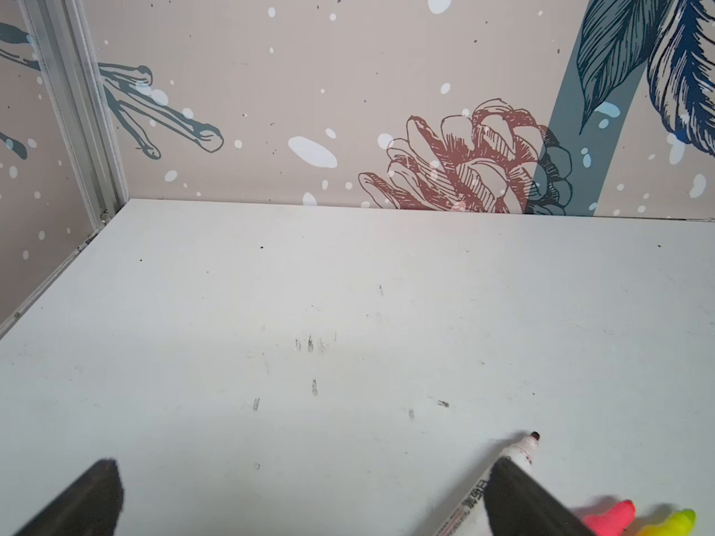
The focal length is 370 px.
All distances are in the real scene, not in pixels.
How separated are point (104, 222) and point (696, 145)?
2.414 ft

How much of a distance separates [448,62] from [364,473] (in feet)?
1.312

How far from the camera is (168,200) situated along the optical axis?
43.0cm

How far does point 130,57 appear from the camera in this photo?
0.385m

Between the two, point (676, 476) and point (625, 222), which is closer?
point (676, 476)

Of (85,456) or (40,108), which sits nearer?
(85,456)

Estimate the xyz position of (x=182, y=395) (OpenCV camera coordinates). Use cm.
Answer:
(-11.5, 7.8, 23.0)

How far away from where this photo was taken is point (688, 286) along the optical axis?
39.4cm

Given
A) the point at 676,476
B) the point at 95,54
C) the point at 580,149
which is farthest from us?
the point at 580,149

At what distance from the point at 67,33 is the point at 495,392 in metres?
0.511

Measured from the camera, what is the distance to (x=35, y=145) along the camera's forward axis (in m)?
0.343

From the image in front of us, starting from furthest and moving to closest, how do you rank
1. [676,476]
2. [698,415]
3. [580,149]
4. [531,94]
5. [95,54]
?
[580,149]
[531,94]
[95,54]
[698,415]
[676,476]

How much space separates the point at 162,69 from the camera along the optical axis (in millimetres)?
396

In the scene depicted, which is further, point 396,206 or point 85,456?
point 396,206

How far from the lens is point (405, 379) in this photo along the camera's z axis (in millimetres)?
266

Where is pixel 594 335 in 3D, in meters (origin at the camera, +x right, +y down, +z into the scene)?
(0.180, 0.049, 0.325)

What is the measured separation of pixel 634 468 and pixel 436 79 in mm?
372

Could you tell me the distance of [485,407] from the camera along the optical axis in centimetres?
25.7

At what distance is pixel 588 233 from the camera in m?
0.458

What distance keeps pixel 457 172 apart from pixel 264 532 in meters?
0.428

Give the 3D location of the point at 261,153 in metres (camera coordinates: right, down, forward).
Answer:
(-0.123, -0.136, 0.457)

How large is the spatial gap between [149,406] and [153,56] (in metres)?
0.363

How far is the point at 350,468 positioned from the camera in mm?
212
